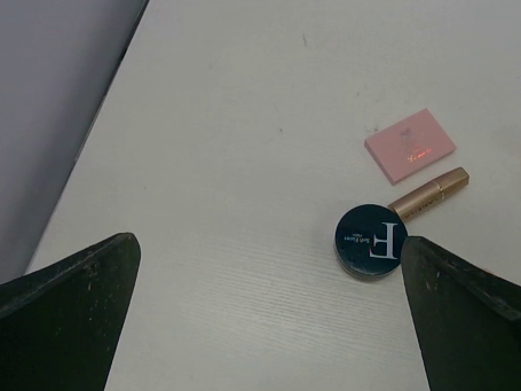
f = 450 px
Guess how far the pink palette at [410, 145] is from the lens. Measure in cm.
43.5 centimetres or so.
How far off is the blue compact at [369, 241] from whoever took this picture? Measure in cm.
38.3 centimetres or so.
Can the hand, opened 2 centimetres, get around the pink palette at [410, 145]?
no
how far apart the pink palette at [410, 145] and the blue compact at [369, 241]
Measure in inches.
Around 4.5 inches.
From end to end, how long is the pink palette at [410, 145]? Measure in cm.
7.5 centimetres end to end.
